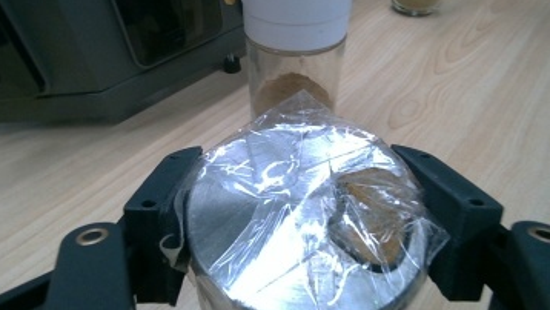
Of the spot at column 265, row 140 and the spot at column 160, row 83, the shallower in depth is the spot at column 265, row 140.
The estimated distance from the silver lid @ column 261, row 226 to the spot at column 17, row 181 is 9.9 in.
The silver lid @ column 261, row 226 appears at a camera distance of 2.9 in.
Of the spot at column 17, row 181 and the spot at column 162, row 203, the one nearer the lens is the spot at column 162, row 203.
